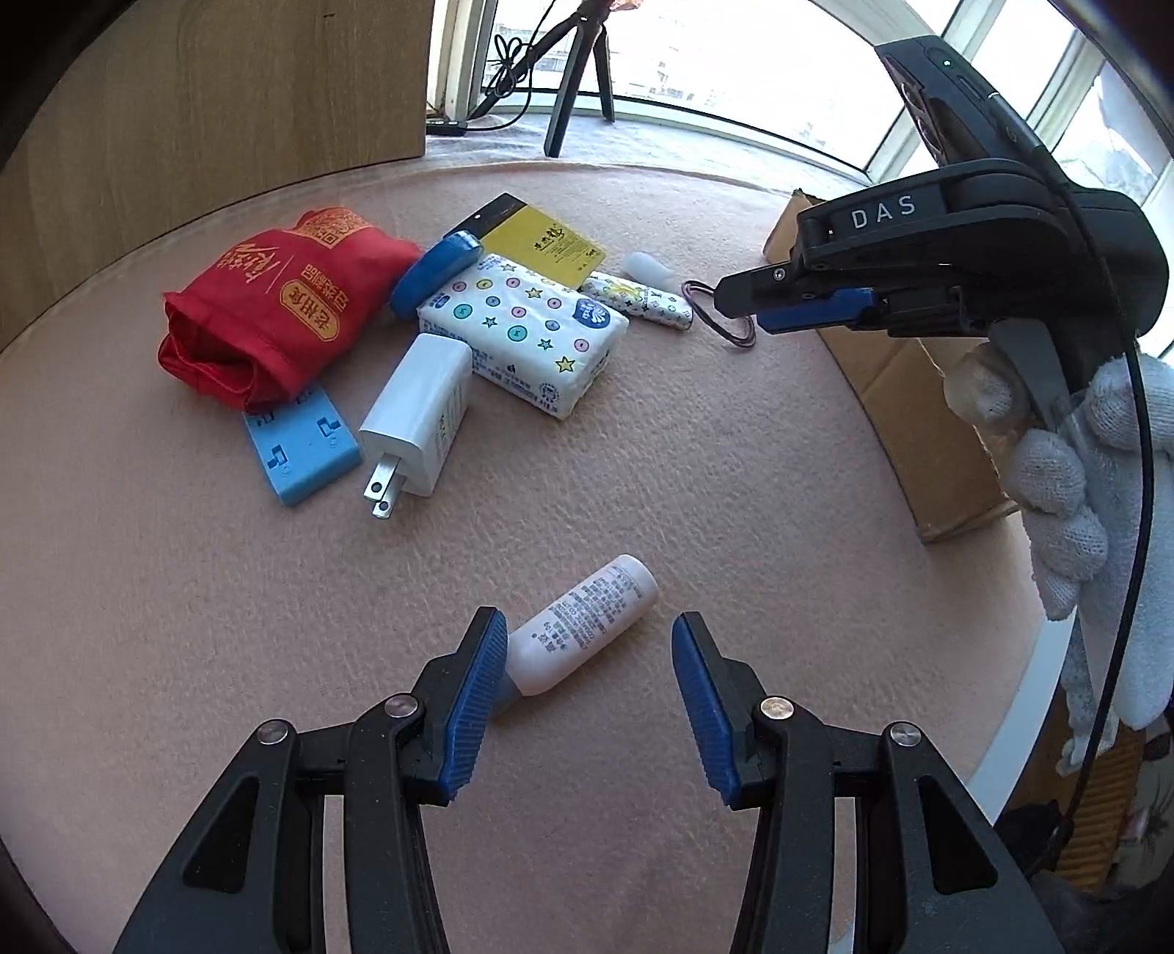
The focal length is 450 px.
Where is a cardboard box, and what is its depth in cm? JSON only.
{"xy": [939, 459], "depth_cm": 19.1}
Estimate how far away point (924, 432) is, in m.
0.20
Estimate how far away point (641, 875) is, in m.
0.11
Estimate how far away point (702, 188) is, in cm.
34.5
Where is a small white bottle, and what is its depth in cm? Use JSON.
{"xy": [613, 597], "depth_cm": 13.6}
